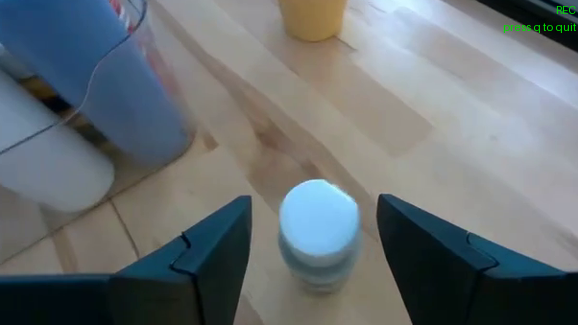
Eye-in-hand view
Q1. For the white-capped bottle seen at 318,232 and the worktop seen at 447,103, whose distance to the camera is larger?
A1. The worktop.

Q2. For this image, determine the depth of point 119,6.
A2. 161 millimetres.

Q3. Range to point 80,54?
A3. 142 millimetres.

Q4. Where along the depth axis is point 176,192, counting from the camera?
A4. 223 millimetres.

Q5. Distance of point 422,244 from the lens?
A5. 78 millimetres.

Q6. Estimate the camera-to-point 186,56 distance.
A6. 288 millimetres.

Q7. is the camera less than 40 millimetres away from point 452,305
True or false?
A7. False.

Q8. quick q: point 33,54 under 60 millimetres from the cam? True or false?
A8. False.

